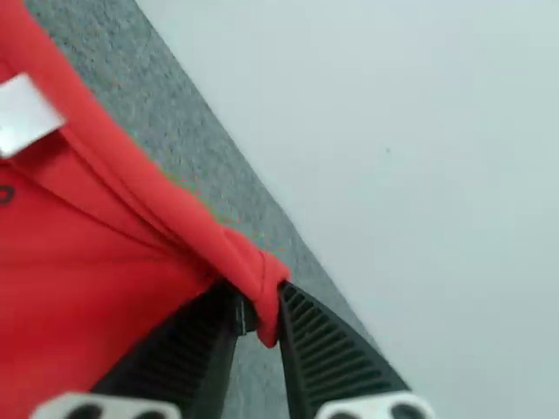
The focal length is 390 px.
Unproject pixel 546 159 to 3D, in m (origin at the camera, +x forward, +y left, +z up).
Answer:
(0.329, -0.215, 0.042)

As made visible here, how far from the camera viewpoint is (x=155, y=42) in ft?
1.105

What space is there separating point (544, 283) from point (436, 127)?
0.194 m

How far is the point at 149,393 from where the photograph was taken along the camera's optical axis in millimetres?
77

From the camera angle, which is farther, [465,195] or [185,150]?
[465,195]

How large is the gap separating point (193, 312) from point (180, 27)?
333mm

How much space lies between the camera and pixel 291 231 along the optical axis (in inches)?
16.52

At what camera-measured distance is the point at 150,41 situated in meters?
0.333

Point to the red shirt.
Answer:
[106,263]

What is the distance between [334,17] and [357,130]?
0.099 m

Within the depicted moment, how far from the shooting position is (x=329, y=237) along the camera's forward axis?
0.448 meters

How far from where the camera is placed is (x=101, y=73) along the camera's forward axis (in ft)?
0.938

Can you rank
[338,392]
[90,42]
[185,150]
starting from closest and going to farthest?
[338,392] < [90,42] < [185,150]

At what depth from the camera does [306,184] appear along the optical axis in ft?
1.374

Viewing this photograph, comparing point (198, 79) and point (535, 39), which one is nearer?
point (535, 39)

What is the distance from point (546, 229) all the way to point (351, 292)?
0.215 m

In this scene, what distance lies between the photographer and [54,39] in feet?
0.870

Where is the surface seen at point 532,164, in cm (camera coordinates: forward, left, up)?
(33.5, -20.7, 3.9)
